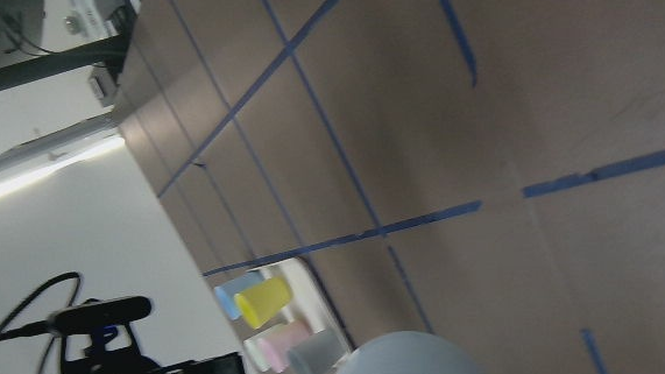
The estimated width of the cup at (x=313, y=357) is 6.3 centimetres.
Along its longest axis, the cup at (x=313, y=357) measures 9.4 centimetres.
